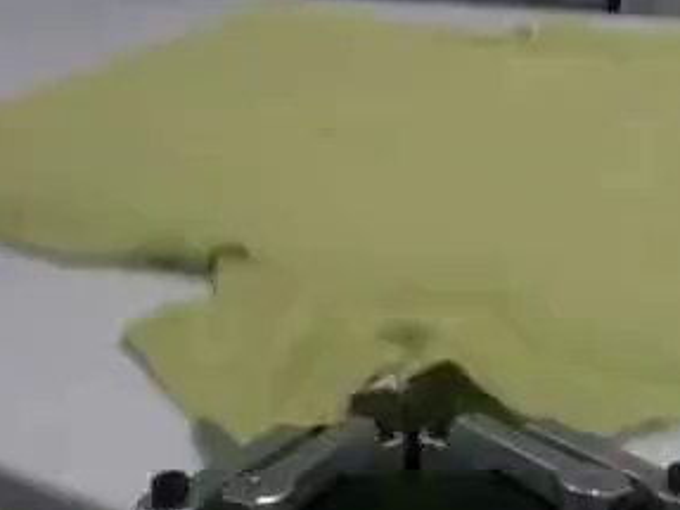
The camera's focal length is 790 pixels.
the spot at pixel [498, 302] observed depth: 30.1 cm
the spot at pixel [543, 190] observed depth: 37.7 cm
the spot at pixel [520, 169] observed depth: 40.0 cm
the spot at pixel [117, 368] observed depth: 28.8 cm
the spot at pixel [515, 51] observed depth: 57.8 cm
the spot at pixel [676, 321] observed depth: 28.2 cm
